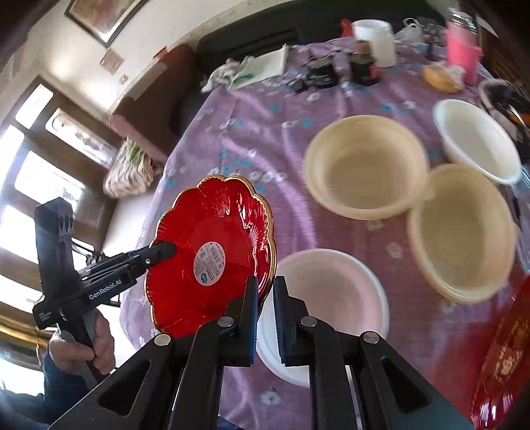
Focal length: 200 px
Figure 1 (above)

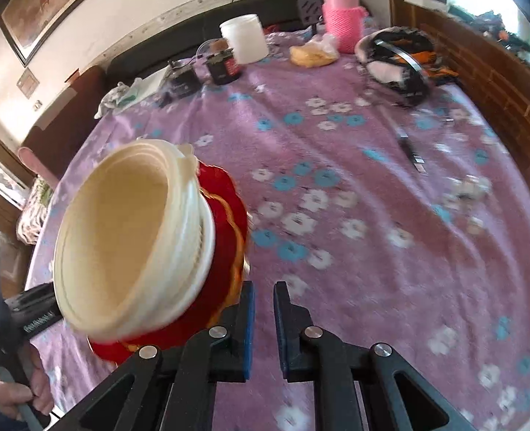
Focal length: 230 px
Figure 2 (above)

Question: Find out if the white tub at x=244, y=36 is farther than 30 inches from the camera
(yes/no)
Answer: no

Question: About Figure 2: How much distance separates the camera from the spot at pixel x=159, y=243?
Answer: 4.0 inches

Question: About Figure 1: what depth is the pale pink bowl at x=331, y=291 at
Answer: 7.6 inches

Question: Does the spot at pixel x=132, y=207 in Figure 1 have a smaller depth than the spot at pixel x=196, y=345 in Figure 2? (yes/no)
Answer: no

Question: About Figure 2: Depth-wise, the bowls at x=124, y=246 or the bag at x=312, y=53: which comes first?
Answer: the bowls

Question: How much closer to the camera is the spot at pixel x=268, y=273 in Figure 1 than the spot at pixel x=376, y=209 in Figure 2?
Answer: 2.4 inches

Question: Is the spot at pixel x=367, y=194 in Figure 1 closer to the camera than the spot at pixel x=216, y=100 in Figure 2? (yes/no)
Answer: yes

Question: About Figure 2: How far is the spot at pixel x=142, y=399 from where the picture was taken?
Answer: 1.6 inches

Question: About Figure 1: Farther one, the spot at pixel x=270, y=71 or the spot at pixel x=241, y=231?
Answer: the spot at pixel x=270, y=71

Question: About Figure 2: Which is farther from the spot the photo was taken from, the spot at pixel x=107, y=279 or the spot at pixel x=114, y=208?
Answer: the spot at pixel x=114, y=208

